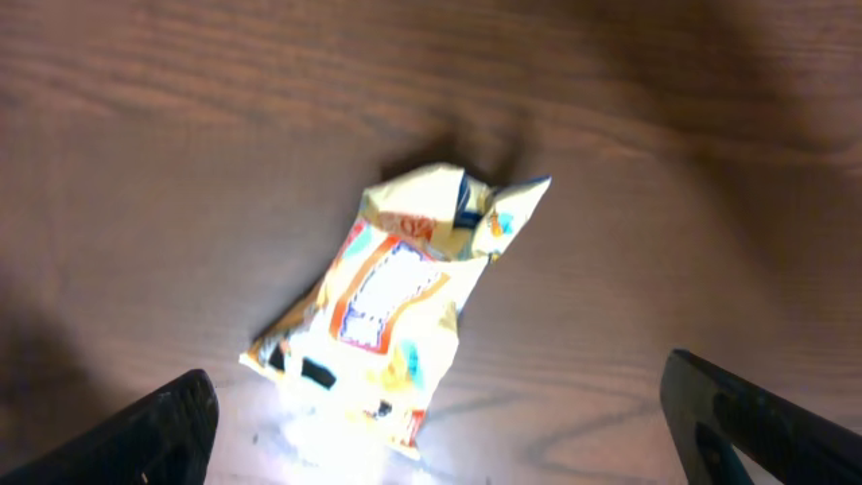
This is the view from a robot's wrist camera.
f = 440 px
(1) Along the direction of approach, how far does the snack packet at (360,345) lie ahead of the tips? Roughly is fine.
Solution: 13 cm
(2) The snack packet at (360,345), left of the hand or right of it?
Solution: left
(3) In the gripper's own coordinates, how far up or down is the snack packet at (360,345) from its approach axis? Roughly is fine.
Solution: 9 cm down
